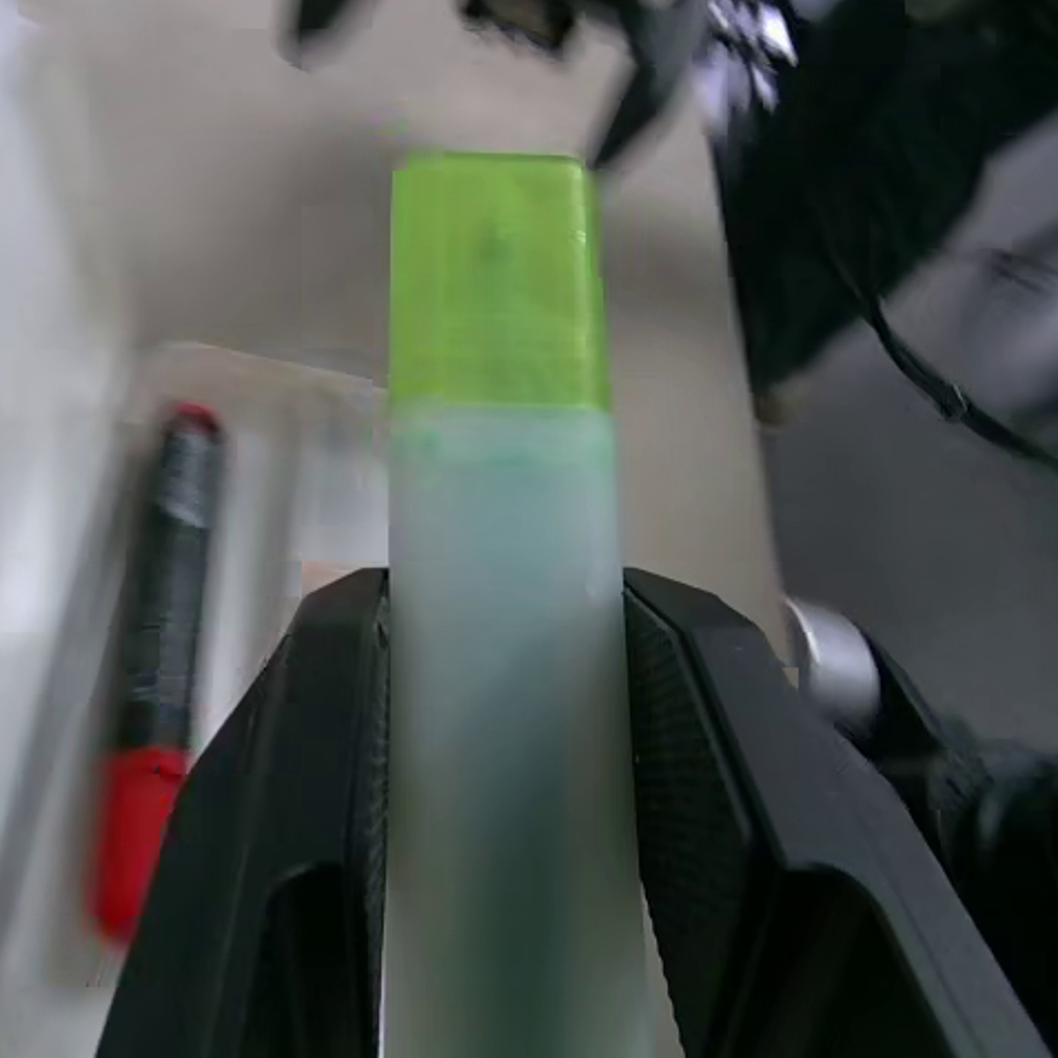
Operator: Can you tell me whether the red marker or the green cap is closer to the camera? Reply in plain English.
Robot: The green cap is closer to the camera.
Operator: How about the green cap, does it exceed 6 centimetres across?
Robot: No.
Operator: Compute the norm of the vector from the green cap seen at (495,280) to the red marker seen at (149,759). No need to be exact. Reply in plain English.
Robot: Best guess: 13 centimetres.
